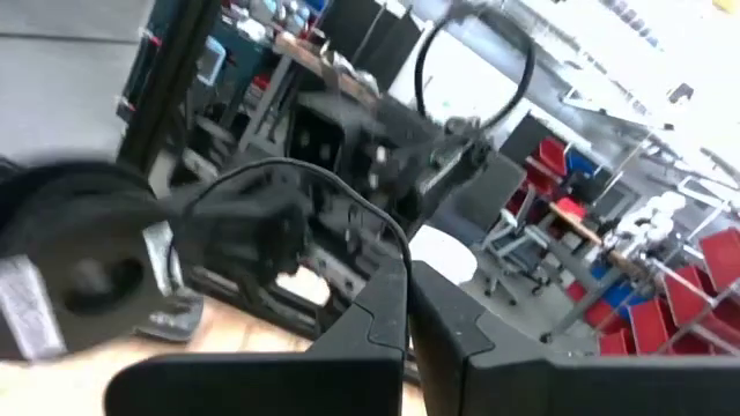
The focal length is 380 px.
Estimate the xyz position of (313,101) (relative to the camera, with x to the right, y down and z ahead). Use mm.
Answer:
(-35, -65, 224)

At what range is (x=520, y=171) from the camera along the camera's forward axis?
284.8 cm

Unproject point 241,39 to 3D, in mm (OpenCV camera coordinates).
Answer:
(-705, -918, 2007)

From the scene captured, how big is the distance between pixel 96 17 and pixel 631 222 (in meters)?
5.130

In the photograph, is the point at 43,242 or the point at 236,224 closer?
the point at 43,242

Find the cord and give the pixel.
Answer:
(363,202)

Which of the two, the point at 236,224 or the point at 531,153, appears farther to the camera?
the point at 531,153

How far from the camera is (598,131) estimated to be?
15.237 feet

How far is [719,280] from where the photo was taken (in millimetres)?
2297

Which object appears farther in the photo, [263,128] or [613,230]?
[613,230]

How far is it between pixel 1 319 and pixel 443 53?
16.408 ft

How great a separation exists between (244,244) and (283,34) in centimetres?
228.8

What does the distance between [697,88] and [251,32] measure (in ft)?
14.356

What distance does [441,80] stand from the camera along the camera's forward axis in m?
4.645

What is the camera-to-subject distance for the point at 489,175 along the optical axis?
9.622ft

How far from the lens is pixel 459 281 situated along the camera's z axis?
5.825 ft

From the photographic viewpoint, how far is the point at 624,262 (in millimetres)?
2907

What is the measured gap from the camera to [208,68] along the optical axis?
201.7 centimetres
